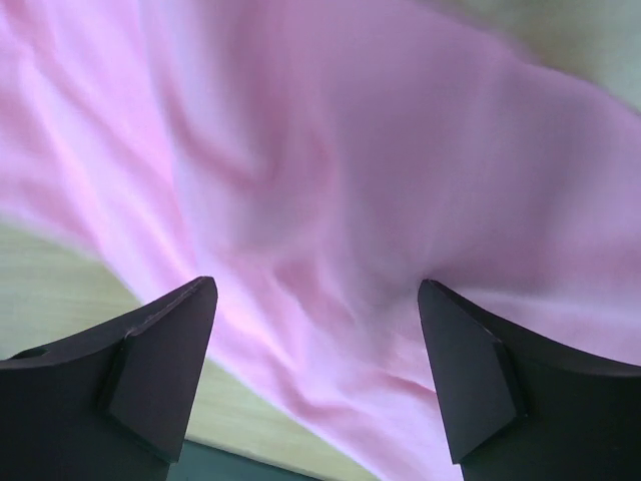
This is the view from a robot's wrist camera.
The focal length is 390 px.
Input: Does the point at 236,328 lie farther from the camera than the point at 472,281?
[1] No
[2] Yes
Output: [2]
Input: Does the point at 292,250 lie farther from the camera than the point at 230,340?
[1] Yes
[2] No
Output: [2]
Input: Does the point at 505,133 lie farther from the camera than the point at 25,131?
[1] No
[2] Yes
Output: [1]
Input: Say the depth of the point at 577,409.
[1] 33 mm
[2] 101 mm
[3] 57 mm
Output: [3]
